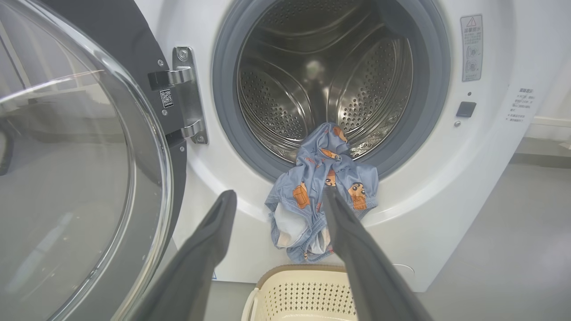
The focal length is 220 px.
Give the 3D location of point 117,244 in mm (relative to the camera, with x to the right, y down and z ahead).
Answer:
(-179, 76, 222)

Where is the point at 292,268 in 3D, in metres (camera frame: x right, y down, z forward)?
(0.011, 0.199, 0.447)

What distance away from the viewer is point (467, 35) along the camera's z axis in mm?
262

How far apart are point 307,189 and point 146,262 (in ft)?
0.80

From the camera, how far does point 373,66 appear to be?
23.64 inches

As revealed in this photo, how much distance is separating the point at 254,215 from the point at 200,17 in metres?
0.32

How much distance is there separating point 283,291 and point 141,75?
46.2 centimetres

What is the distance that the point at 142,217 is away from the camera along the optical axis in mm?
220

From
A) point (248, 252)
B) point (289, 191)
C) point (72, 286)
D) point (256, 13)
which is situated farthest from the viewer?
point (248, 252)

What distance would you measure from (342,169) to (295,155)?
0.10 meters

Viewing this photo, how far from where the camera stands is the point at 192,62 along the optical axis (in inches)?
11.49

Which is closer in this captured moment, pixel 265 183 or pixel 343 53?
pixel 265 183

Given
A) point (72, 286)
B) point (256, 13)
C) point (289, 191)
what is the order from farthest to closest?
1. point (289, 191)
2. point (256, 13)
3. point (72, 286)

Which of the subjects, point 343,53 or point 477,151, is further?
point 343,53

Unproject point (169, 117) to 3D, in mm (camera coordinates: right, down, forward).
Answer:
(-151, -70, 274)

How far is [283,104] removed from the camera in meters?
0.67

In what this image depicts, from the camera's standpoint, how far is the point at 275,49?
59.3 centimetres

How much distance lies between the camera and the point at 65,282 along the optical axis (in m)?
0.19

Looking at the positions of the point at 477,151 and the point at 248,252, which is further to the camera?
the point at 248,252

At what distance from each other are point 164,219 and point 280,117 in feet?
1.80

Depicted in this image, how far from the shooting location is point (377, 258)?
6.7 cm

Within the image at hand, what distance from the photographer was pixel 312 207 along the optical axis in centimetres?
37.3

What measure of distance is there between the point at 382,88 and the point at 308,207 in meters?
0.47
